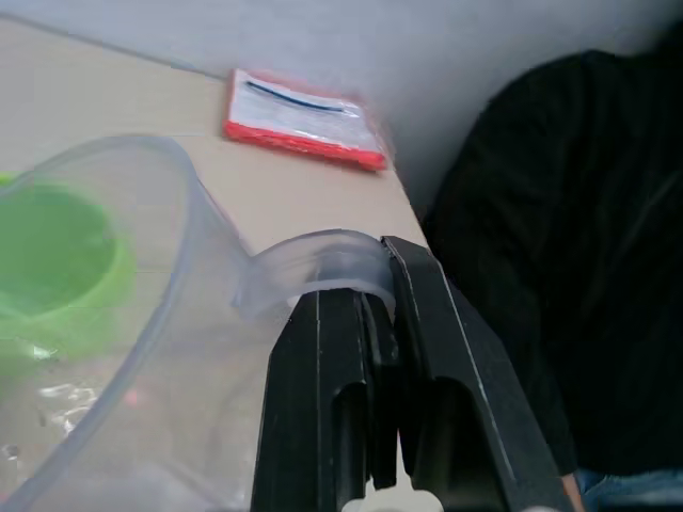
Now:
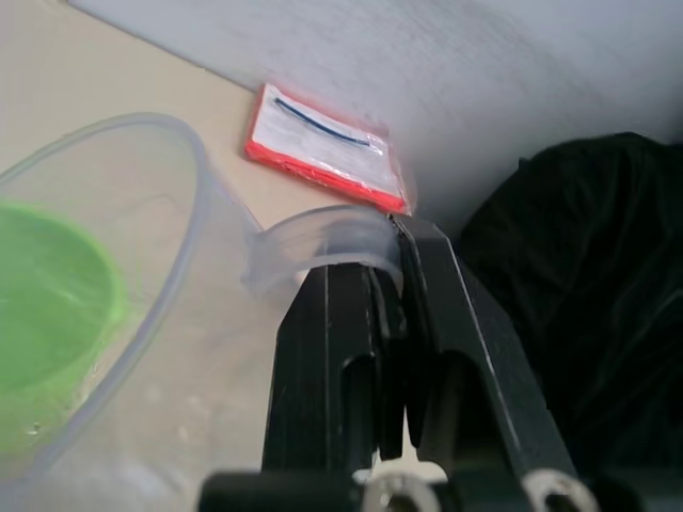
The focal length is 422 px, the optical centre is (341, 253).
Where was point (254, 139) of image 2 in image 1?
[231, 120]
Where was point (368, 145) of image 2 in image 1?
[342, 111]
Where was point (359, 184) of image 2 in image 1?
[337, 145]
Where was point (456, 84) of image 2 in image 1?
[414, 35]
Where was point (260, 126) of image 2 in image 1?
[236, 108]
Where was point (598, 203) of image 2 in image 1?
[568, 119]
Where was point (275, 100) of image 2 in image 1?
[247, 84]
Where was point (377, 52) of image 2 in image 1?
[332, 19]
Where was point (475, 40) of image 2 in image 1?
out of view
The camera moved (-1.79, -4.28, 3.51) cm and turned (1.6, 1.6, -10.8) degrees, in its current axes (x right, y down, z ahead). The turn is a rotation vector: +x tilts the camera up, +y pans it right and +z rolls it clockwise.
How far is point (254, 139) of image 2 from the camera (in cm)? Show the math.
Same point in image 1: (231, 120)
Lens distortion: small
Corrected for the turn = (231, 120) rotated by (-1.6, -1.6, 10.8) degrees = (245, 113)
Disparity in y = 113 − 139 = -26 px
Pixels from centre = 113 − 253 = -140 px
Depth = (focal length × move down − pixels from centre × move ahead) / disparity = (422 × (-4.28) − (-140) × 3.51) / (-26) = (-1806.16 − (-491.4)) / (-26) = -1314.76 / (-26) = 50.6 cm
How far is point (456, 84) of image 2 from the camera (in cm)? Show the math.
Same point in image 1: (414, 35)
Lens distortion: small
Corrected for the turn = (414, 35) rotated by (-1.6, -1.6, 10.8) degrees = (439, 67)
Disparity in x = 439 − 456 = -17 px
Pixels from centre = 439 − 341 = 98 px
Depth = (focal length × move right − pixels from centre × move ahead) / disparity = (422 × (-1.79) − 98 × 3.51) / (-17) = (-755.38 − 343.98) / (-17) = -1099.36 / (-17) = 64.7 cm
